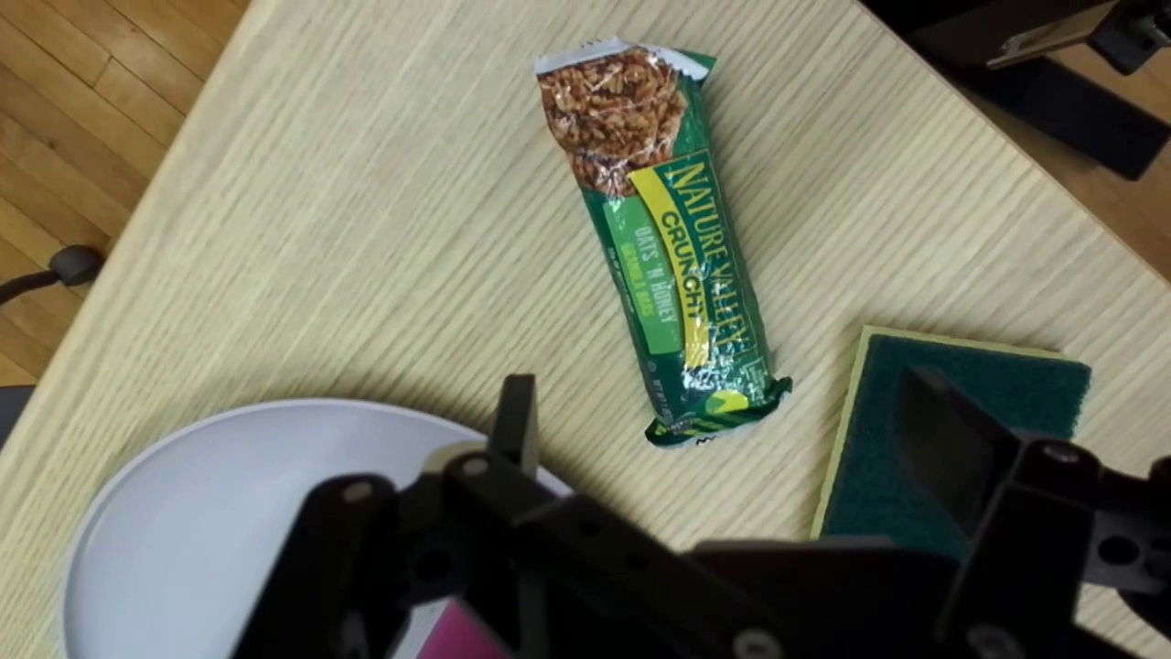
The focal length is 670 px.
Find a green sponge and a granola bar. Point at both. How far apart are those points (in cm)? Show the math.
Green sponge: pixel (868, 440), depth ≈ 22.9 cm
Granola bar: pixel (673, 248), depth ≈ 20.9 cm
Gap across the image ≈ 9.4 cm
Depth gap = 22.9 − 20.9 = 2.0 cm
Straight-line distance = √(gap across the image² + depth gap²) = √(9.4² + 2.0²) = 9.6 cm
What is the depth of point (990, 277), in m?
0.230
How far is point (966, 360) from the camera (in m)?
0.222
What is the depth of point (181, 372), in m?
0.266
